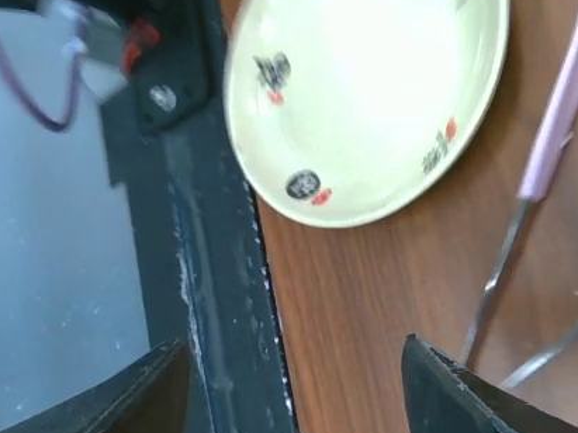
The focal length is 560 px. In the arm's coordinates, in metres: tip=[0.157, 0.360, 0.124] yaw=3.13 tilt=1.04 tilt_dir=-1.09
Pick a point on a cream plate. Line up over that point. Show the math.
Cream plate: at (366, 70)
Going straight down, the gripper lands at: (465, 320)
Offset right in the picture ≈ -0.046 m
Offset up in the picture ≈ 0.116 m
Picture right, in the arm's axes = (cos(yaw), sin(yaw)) = (cos(3.13), sin(3.13)) = (-1.000, 0.012)
Picture up, in the arm's axes = (-sin(yaw), cos(yaw)) = (-0.012, -1.000)
Move = offset right × picture right + offset up × picture up = -0.046 × (-1.000, 0.012) + 0.116 × (-0.012, -1.000) = (0.045, -0.117) m
New position = tip + move = (0.157, 0.360) + (0.045, -0.117) = (0.202, 0.243) m
Length of the move = √(0.045² + (-0.117)²) = 0.125 m
Lined up before the move (within 0.02 m)? 0.125 ≥ 0.02, so no
